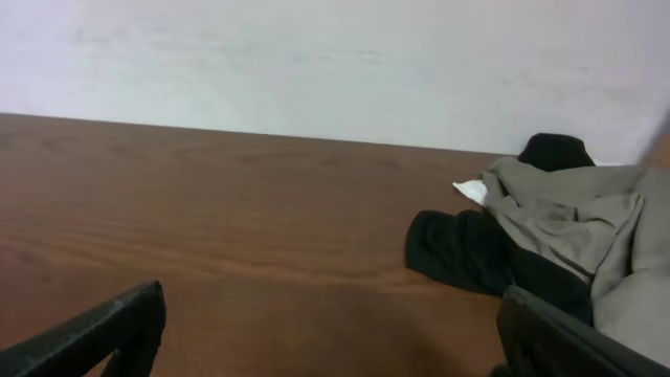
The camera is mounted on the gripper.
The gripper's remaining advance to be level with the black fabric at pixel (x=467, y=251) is 21.6cm.
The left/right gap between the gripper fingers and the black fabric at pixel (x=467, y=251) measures 13.7cm right.
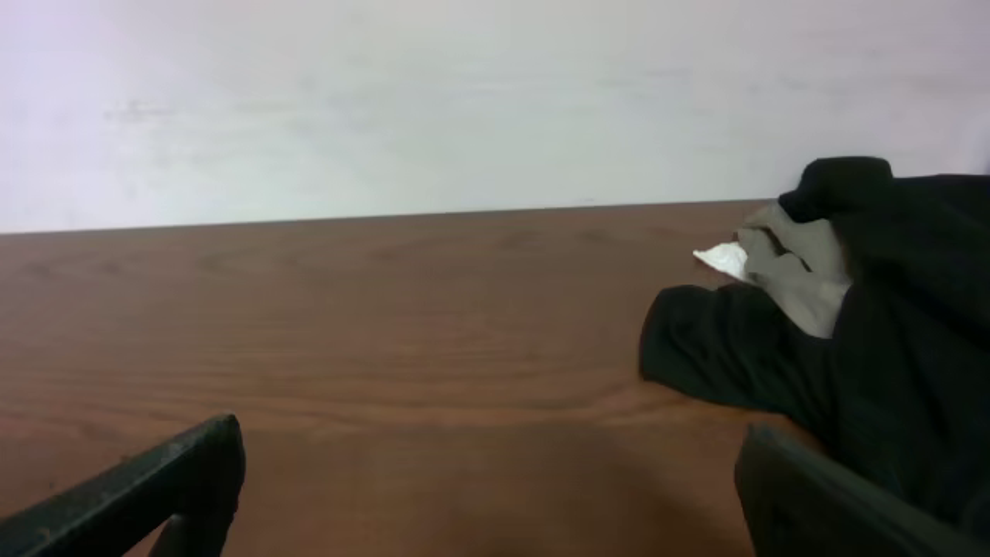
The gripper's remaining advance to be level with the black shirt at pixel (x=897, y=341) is 17.0cm.
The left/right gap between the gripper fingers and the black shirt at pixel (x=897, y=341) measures 22.9cm right.
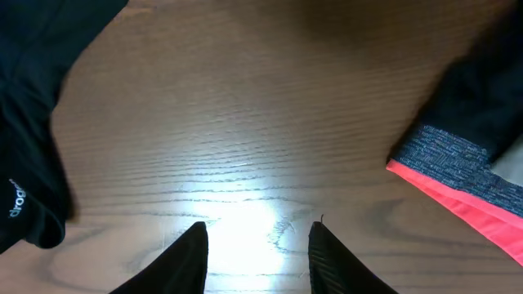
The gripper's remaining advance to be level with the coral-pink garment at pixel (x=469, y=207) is 10.9cm.
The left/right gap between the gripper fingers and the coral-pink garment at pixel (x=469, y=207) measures 17.6cm right.
